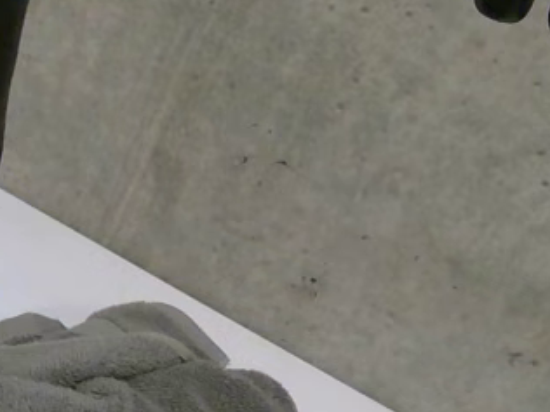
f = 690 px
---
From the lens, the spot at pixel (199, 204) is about 0.689 m away.
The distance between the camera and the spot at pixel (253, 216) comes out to 0.676 m.
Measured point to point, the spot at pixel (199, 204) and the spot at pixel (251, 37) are 0.172 m apart.
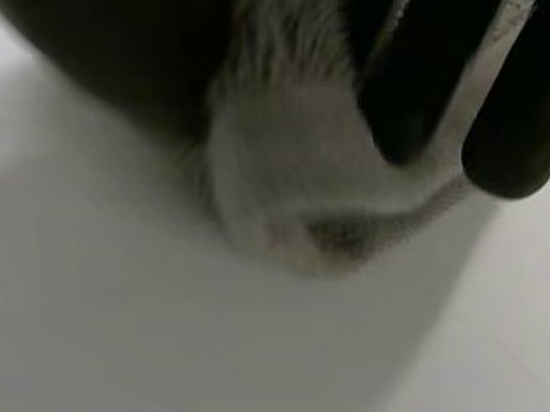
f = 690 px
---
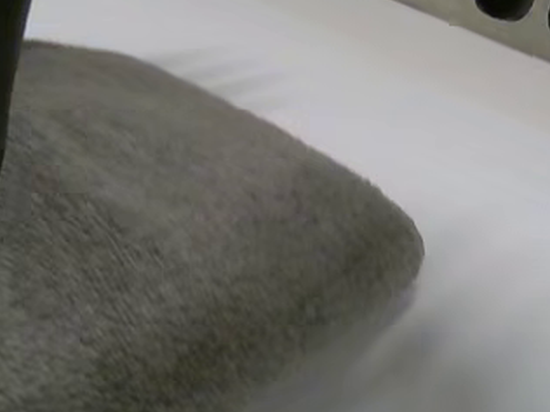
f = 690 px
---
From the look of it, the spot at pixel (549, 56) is 0.608 m from the camera.
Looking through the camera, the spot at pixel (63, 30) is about 0.465 m away.
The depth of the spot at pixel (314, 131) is 0.411 m.
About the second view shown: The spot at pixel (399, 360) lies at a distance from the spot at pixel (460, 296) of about 0.023 m.
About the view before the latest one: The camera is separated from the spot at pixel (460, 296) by 0.141 m.
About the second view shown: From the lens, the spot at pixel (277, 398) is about 0.115 m away.
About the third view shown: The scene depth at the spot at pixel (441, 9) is 0.664 m.
